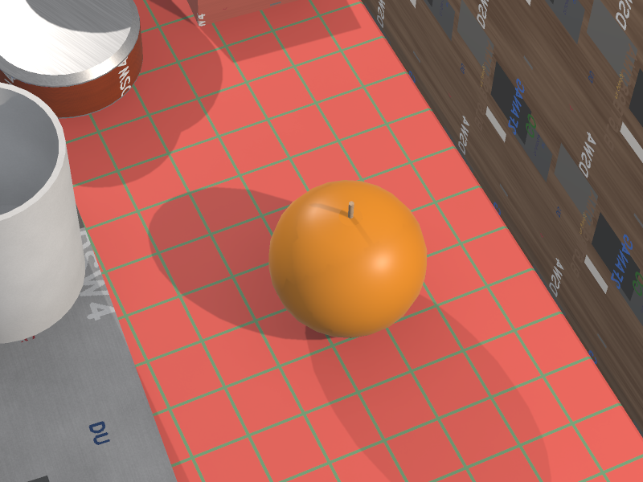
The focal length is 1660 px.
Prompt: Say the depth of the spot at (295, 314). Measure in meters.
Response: 0.797 meters.

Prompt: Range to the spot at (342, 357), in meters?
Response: That's 0.819 meters.

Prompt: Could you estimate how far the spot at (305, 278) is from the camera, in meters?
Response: Its depth is about 0.778 meters.

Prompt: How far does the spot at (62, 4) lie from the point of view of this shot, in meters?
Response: Looks like 0.898 meters.

